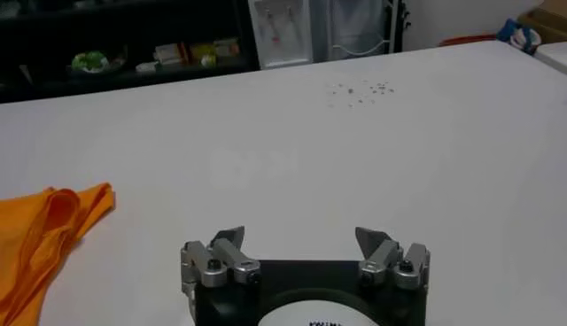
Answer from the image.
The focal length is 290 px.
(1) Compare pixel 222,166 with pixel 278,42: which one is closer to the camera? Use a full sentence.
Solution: Between pixel 278,42 and pixel 222,166, the nearer to the camera turns out to be pixel 222,166.
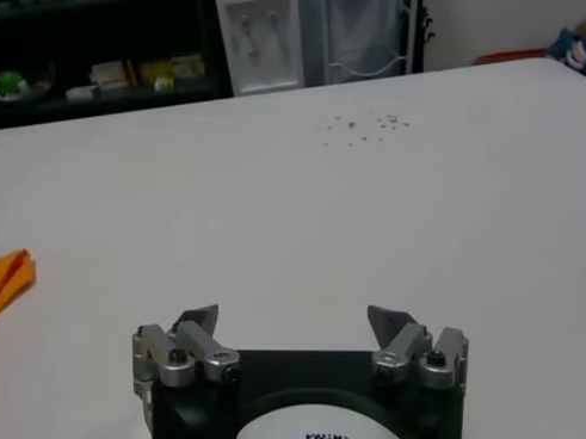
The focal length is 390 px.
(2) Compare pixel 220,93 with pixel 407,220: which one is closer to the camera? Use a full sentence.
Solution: Between pixel 407,220 and pixel 220,93, the nearer to the camera turns out to be pixel 407,220.
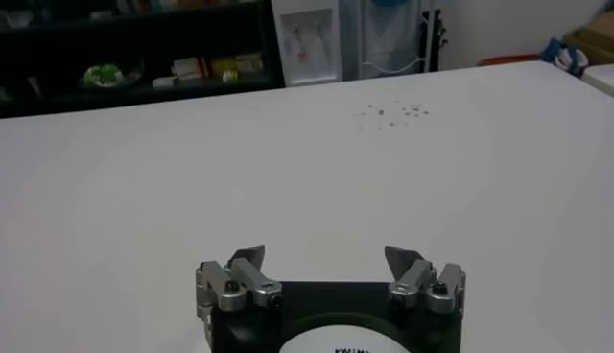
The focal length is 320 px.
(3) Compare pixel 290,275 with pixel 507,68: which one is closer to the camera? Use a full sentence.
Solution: Between pixel 507,68 and pixel 290,275, the nearer to the camera turns out to be pixel 290,275.
